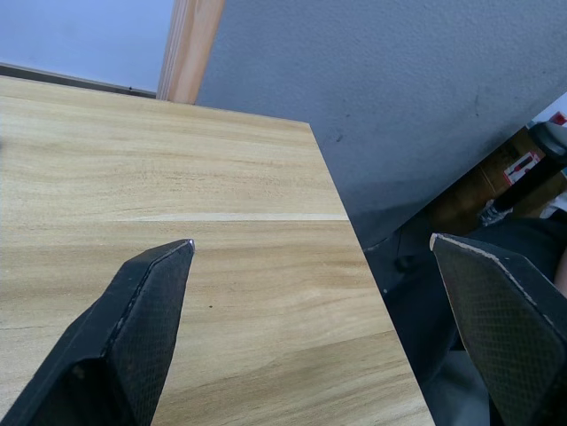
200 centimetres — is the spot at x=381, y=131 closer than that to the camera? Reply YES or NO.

YES.

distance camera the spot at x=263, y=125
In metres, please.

0.266 metres, roughly.

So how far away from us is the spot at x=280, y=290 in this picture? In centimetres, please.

The camera is 17.9 centimetres from the spot at x=280, y=290.

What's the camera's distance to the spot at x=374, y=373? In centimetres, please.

Estimated at 16.8 centimetres.

